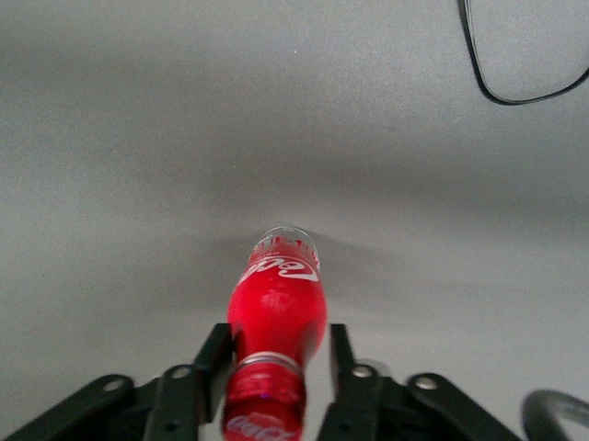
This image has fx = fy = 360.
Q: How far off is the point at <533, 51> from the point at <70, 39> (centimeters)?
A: 34.4 cm
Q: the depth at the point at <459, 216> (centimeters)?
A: 28.5 cm
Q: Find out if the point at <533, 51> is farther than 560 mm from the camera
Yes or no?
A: No
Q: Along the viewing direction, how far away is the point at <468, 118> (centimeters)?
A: 27.1 cm
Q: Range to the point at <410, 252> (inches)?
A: 11.4 in
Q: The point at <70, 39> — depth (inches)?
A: 10.2 in
